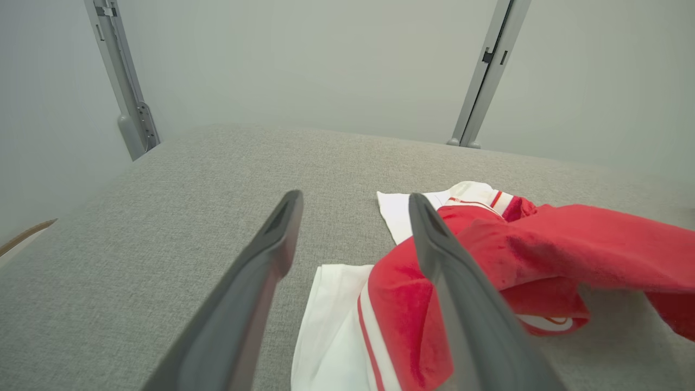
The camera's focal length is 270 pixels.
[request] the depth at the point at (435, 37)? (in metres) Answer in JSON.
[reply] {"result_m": 0.680}
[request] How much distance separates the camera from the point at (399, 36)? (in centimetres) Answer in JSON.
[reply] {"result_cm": 68.3}
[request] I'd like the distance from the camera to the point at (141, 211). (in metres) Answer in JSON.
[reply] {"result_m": 0.265}
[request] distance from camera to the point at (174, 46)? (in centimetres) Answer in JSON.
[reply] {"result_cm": 72.3}
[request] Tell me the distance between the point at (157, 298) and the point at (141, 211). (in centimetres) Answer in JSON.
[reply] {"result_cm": 11.5}
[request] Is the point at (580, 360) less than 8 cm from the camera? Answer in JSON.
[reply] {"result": false}
